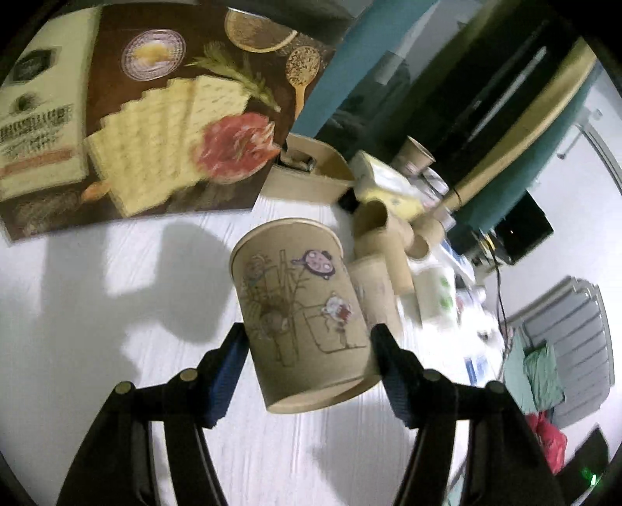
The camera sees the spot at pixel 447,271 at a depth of 31.8cm.
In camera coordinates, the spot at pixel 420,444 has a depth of 4.6cm.
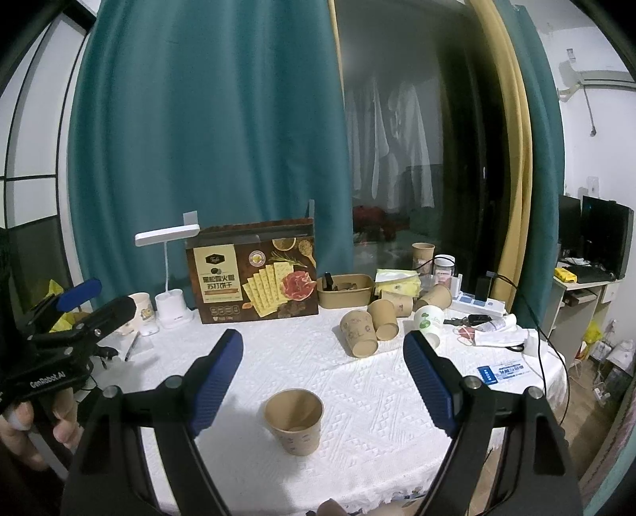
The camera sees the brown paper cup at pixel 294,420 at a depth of 30.6cm.
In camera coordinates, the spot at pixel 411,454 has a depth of 24.9cm.
